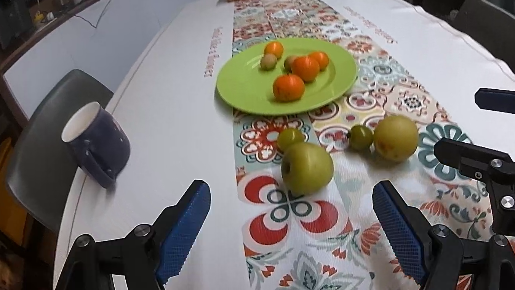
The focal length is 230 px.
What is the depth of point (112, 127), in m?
0.243
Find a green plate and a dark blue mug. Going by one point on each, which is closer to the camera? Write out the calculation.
Green plate: pixel (246, 87), depth ~ 35.0 cm
Dark blue mug: pixel (100, 145), depth ~ 22.0 cm
Comparison: 22.0 < 35.0
Closer: dark blue mug
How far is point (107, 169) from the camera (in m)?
0.234
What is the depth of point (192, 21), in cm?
70.7
